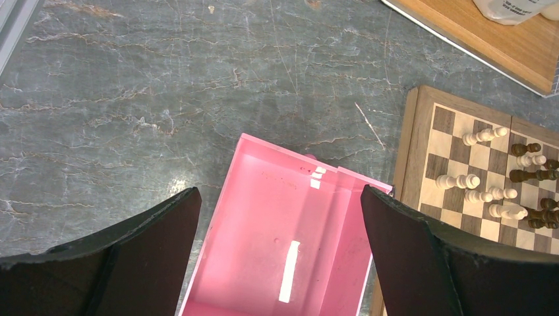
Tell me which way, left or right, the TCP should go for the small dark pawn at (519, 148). right
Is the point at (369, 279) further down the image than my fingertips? yes
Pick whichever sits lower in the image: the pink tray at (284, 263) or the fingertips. the pink tray at (284, 263)
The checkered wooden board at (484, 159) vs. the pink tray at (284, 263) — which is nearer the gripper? pink tray
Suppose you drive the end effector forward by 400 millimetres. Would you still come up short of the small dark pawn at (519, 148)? no
